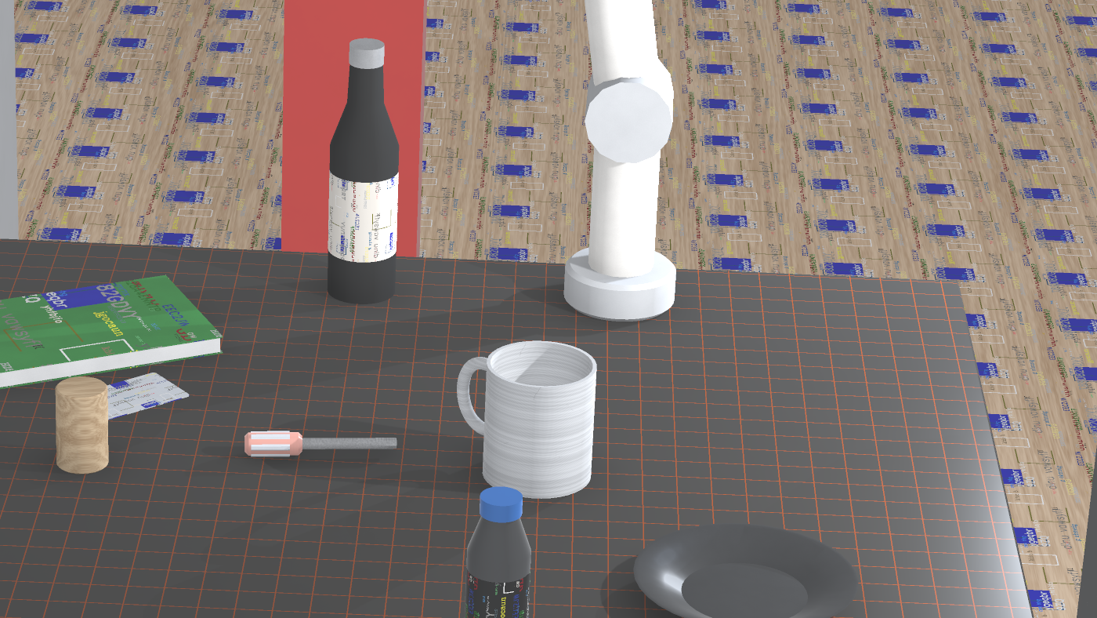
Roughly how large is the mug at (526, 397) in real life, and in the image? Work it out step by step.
Actual size ≈ 12.8 cm
Edges: (526, 341), (526, 497)
Size in the image = 497 - 341 = 156 px
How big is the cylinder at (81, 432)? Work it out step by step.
Actual size ≈ 7.6 cm
Edges: (81, 376), (81, 474)
Size in the image = 474 - 376 = 98 px
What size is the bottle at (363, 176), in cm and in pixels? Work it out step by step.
Actual size ≈ 23.7 cm
Edges: (361, 304), (366, 38)
Size in the image = √((366 - 361)² + (304 - 38)²) = 266 px
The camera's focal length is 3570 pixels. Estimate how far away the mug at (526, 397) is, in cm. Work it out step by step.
Distance from the camera = focal length · actual size / size in the image = 3570 · 12.8 / 156 = 292.9 cm
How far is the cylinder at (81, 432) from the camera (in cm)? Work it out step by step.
Distance from the camera = focal length · actual size / size in the image = 3570 · 7.6 / 98 = 276.9 cm
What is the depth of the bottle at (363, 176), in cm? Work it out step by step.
Distance from the camera = focal length · actual size / size in the image = 3570 · 23.7 / 266 = 318.1 cm
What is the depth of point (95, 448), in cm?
280.8
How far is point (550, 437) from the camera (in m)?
2.788
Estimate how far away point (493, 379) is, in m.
2.791
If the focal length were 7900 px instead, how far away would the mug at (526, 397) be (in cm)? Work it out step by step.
Distance from the camera = focal length · actual size / size in the image = 7900 · 12.8 / 156 = 648.2 cm
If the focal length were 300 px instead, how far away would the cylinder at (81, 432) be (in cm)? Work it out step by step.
Distance from the camera = focal length · actual size / size in the image = 300 · 7.6 / 98 = 23.3 cm
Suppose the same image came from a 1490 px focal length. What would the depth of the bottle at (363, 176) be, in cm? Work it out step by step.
Distance from the camera = focal length · actual size / size in the image = 1490 · 23.7 / 266 = 132.8 cm
